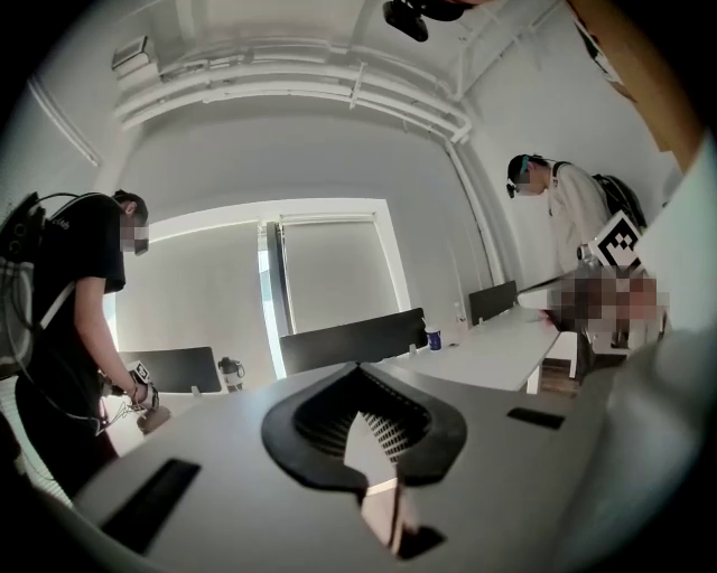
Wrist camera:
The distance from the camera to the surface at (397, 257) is 1.103 m.
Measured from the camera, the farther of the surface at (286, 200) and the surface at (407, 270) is the surface at (407, 270).
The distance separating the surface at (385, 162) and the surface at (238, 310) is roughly 1.541 m.
